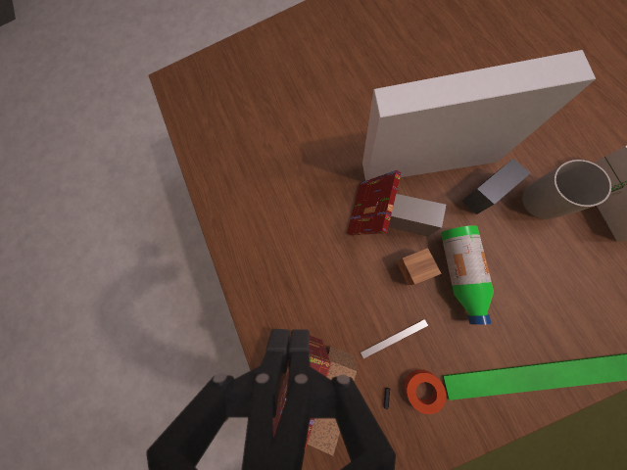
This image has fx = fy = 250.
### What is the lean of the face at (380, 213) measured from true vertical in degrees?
36

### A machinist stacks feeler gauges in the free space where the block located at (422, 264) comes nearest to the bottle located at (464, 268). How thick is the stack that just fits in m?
0.02

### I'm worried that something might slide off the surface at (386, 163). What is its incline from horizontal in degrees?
90

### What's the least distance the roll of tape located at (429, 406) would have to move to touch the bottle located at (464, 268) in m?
0.10

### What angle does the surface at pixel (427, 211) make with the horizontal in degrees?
0

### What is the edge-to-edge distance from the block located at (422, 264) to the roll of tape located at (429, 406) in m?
0.14

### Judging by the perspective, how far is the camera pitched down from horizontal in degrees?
76

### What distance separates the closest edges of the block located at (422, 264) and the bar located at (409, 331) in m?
0.06

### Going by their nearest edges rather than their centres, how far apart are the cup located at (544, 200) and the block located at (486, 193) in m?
0.02

